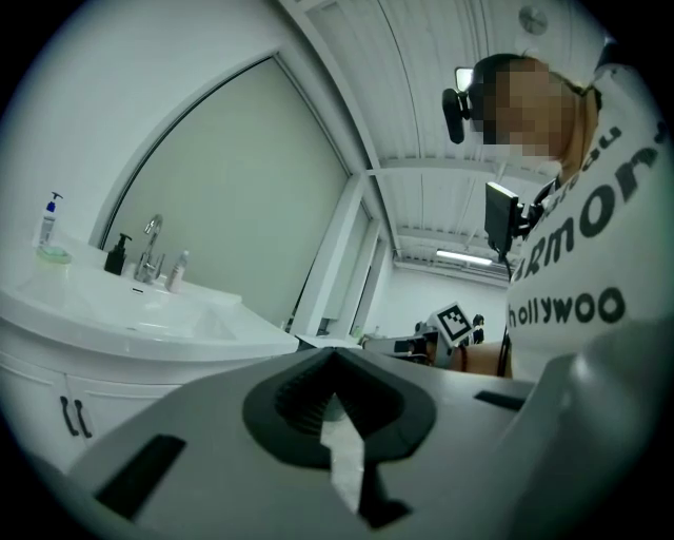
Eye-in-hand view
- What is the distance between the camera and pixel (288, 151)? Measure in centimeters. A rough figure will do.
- 106cm.
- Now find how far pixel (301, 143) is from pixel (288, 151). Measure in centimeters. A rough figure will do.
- 19cm.
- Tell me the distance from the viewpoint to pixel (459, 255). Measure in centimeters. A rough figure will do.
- 268cm.
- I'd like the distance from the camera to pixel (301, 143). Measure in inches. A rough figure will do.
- 45in.
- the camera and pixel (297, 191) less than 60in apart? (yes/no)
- Yes.
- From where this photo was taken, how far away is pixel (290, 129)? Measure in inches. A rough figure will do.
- 40in.
